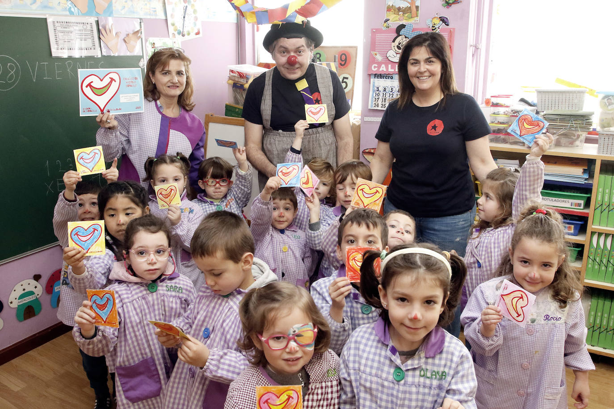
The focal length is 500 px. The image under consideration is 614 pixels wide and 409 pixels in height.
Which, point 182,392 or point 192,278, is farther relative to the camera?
point 192,278

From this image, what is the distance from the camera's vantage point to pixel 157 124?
2.83 m

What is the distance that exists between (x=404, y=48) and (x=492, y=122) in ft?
4.31

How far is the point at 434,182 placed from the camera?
2498mm

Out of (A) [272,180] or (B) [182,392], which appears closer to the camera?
(B) [182,392]

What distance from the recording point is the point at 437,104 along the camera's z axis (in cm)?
247

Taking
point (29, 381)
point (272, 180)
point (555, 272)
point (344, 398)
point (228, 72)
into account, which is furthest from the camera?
point (228, 72)

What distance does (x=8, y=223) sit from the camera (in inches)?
120

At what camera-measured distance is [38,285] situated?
327 centimetres

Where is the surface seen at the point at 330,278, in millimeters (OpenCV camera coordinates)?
(95, 295, 2000)

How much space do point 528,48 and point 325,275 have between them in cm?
304

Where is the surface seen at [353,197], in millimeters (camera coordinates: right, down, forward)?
(214, -34, 2303)

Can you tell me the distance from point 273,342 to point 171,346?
45 cm

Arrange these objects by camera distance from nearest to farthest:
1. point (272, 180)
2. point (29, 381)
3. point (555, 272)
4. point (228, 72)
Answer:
point (555, 272) → point (272, 180) → point (29, 381) → point (228, 72)

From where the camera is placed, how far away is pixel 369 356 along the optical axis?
154cm

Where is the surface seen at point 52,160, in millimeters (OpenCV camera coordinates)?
(-1620, -284, 3201)

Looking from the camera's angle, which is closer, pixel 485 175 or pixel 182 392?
pixel 182 392

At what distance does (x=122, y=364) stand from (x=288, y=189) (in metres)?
1.22

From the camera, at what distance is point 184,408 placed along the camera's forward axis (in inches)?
75.0

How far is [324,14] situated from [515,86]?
191 cm

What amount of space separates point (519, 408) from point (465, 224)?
0.91 metres

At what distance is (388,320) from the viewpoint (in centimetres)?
157

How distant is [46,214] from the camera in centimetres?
323
